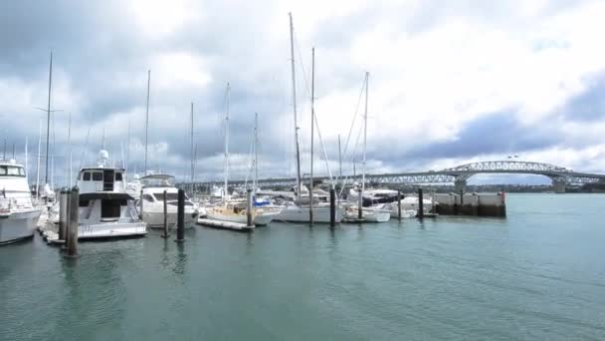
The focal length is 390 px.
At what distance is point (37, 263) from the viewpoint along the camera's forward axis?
813 inches

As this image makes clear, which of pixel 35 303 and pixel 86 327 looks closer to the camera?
pixel 86 327

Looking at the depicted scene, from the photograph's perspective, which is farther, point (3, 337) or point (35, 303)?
point (35, 303)

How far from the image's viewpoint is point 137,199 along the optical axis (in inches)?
1542

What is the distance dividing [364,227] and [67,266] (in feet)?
91.0

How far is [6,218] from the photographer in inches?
976

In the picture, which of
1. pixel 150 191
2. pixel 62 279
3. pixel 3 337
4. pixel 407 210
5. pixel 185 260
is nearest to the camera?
pixel 3 337

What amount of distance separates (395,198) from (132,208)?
42.8 metres

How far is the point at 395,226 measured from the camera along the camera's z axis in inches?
1649

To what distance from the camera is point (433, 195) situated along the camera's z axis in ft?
194

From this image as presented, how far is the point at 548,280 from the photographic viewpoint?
17.8 metres

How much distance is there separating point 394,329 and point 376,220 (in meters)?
34.4

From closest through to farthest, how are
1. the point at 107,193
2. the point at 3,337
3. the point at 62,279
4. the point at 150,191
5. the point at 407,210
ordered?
1. the point at 3,337
2. the point at 62,279
3. the point at 107,193
4. the point at 150,191
5. the point at 407,210

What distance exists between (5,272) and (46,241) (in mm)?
9996

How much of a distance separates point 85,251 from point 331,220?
23.0 m

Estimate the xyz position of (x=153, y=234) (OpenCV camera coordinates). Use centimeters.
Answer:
(-1249, 539, 3244)

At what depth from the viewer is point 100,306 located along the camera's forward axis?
13844mm

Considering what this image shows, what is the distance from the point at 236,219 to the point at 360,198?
606 inches

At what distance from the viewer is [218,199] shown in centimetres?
6794

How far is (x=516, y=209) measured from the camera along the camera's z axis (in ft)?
262

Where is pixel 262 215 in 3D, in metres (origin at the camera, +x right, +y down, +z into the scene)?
(-4.00, 4.49, 38.31)

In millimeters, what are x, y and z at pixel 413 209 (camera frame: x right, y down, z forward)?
(16994, 6020, 59156)
